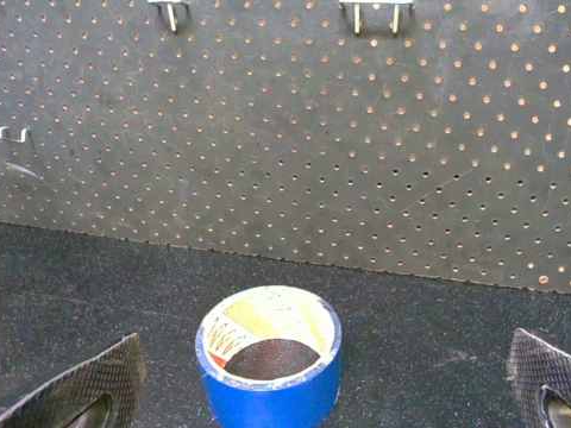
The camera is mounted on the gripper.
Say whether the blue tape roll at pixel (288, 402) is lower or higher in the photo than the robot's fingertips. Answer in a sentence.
The blue tape roll at pixel (288, 402) is lower in the photo.
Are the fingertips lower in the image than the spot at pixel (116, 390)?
No.
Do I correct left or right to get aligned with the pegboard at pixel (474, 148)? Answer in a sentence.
Aligning the TCP with the pegboard at pixel (474, 148) requires a shift to the right.
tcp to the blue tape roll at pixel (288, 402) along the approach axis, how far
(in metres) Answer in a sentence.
The along-axis distance from the fingertips to the blue tape roll at pixel (288, 402) works out to 0.073 metres.
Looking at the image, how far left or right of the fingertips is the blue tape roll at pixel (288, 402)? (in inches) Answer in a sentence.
Measured sideways from the fingers, the position of the blue tape roll at pixel (288, 402) is 0.9 inches to the left.
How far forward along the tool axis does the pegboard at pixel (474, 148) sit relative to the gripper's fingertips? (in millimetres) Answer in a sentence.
In the gripper's forward direction, the gap from the tips to the pegboard at pixel (474, 148) measures 235 millimetres.
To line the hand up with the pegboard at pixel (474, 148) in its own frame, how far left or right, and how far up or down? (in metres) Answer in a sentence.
The in-plane displacement from the gripper axis to the pegboard at pixel (474, 148) amounts to 0.115 metres to the right and 0.026 metres down.
